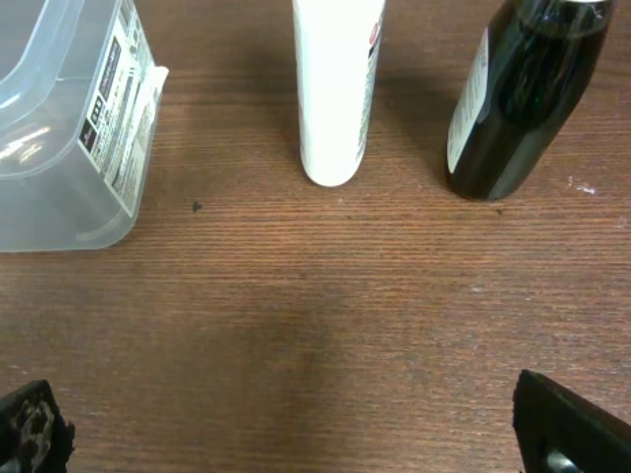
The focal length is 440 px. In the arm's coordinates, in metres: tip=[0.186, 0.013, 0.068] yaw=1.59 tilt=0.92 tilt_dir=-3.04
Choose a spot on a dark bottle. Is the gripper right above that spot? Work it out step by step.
Dark bottle: pixel (524, 96)
Going straight down, the gripper lands at: (289, 436)
Offset right in the image ≈ 0.083 m
Offset up in the image ≈ 0.097 m
Image right, in the arm's axes = (cos(yaw), sin(yaw)) = (cos(1.59), sin(1.59)) = (-0.019, 1.000)
Image up, in the arm's axes = (-sin(yaw), cos(yaw)) = (-1.000, -0.019)
Move = offset right * image right + offset up * image up = 0.083 * (-0.019, 1.000) + 0.097 * (-1.000, -0.019) = (-0.099, 0.081) m
Target = tip + move = (0.186, 0.013) + (-0.099, 0.081) = (0.087, 0.094) m
Length of the move = sqrt((-0.099)^2 + 0.081^2) = 0.128 m
Lined up (within 0.02 m)? 0.128 >= 0.02, so no
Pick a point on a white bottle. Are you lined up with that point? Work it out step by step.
White bottle: pixel (337, 82)
Going straight down, the gripper lands at: (289, 436)
Offset right in the image ≈ 0.022 m
Offset up in the image ≈ 0.106 m
Image right, in the arm's axes = (cos(yaw), sin(yaw)) = (cos(1.59), sin(1.59)) = (-0.019, 1.000)
Image up, in the arm's axes = (-sin(yaw), cos(yaw)) = (-1.000, -0.019)
Move = offset right * image right + offset up * image up = 0.022 * (-0.019, 1.000) + 0.106 * (-1.000, -0.019) = (-0.106, 0.020) m
Target = tip + move = (0.186, 0.013) + (-0.106, 0.020) = (0.080, 0.033) m
Length of the move = sqrt((-0.106)^2 + 0.020^2) = 0.108 m
Lined up (within 0.02 m)? 0.108 >= 0.02, so no
